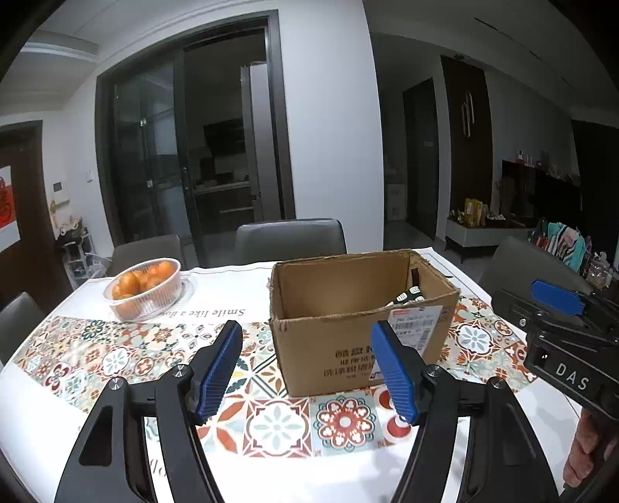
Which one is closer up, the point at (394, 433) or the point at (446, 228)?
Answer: the point at (394, 433)
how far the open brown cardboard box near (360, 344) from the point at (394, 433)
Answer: approximately 135 mm
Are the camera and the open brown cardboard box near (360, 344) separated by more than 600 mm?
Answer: no
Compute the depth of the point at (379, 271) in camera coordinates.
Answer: approximately 385 mm
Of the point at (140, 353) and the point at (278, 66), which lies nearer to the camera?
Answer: the point at (140, 353)
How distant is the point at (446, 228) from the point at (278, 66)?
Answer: approximately 2283 mm
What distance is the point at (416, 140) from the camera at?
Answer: approximately 2771 mm
